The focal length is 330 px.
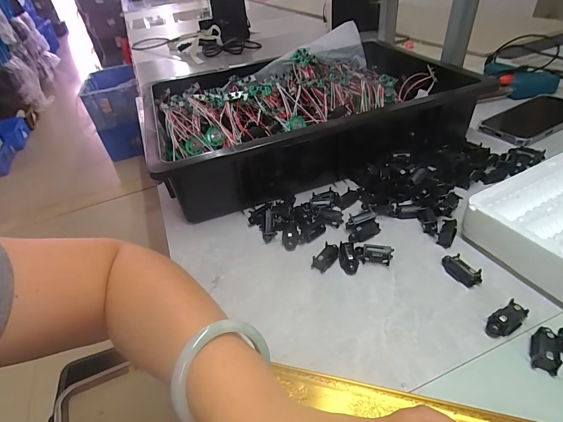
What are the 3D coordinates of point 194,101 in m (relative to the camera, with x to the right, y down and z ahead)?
(-0.128, -0.161, 0.494)

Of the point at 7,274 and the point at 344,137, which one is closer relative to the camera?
the point at 7,274

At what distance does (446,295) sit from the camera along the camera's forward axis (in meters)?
0.299

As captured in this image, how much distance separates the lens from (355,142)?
17.34 inches

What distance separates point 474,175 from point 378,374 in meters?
0.287

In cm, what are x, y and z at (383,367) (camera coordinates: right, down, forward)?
(7.7, 11.9, 25.4)

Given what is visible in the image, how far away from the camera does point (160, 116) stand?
54.7 centimetres

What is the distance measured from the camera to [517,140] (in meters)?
0.472

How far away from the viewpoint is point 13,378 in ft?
2.044

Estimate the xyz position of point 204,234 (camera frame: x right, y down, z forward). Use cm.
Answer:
(-9.2, 2.8, 39.9)

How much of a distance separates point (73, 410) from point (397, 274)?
82.5 cm

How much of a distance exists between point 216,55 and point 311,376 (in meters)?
1.169

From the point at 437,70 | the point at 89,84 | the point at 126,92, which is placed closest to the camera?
the point at 437,70

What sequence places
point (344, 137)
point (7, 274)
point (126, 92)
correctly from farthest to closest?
1. point (126, 92)
2. point (344, 137)
3. point (7, 274)

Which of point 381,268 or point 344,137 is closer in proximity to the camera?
point 381,268

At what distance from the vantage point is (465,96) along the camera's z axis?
17.31 inches

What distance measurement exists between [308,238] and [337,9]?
1.112 metres

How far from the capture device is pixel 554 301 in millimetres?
282

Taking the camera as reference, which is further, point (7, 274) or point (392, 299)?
point (392, 299)

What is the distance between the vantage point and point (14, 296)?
0.690 ft

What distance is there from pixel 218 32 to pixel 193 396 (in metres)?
1.265

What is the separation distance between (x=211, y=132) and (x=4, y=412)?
2.046 ft

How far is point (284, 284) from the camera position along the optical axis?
0.327m
